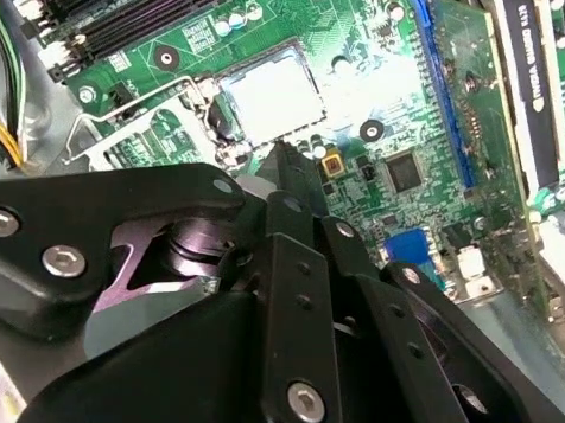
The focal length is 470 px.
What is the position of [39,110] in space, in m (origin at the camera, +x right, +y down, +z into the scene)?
(-0.124, -0.052, 0.232)

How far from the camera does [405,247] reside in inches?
10.64

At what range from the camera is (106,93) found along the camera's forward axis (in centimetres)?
22.1

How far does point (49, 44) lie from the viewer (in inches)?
7.59

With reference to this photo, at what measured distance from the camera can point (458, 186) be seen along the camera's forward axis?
10.19 inches

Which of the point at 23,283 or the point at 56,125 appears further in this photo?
the point at 56,125

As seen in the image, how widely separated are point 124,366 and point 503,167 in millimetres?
165

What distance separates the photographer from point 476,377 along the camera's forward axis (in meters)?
0.104

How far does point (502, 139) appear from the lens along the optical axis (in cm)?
17.2

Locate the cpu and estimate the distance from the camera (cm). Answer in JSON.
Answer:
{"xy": [273, 98], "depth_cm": 22.1}

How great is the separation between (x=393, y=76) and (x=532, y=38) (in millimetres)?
80

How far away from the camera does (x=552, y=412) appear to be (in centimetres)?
9.6

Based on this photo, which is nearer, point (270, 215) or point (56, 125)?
point (270, 215)

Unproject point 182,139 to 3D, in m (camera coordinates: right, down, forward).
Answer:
(-0.051, -0.037, 0.235)

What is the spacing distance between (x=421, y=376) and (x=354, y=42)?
0.557ft

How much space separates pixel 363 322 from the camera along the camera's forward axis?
3.80 inches

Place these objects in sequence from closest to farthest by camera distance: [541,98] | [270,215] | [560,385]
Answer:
[270,215] → [541,98] → [560,385]

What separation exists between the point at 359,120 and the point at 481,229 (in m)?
0.099
